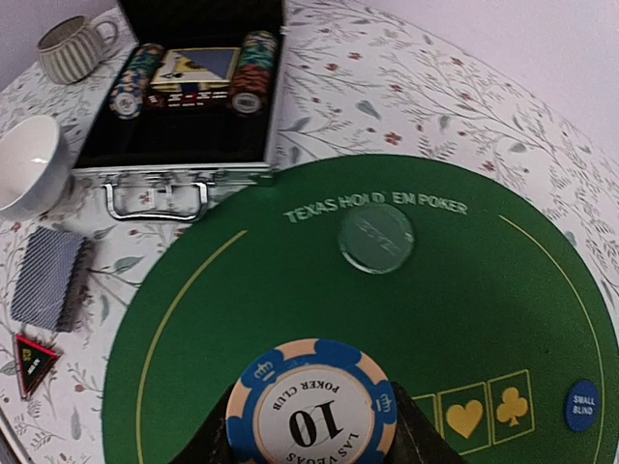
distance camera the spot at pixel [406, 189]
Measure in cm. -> 28.9 centimetres
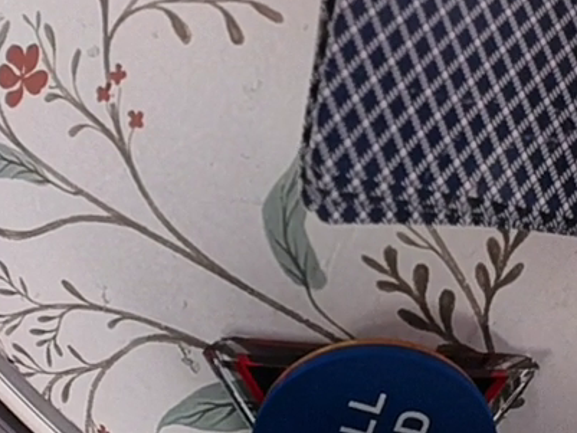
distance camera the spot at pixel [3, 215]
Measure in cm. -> 11.1 centimetres
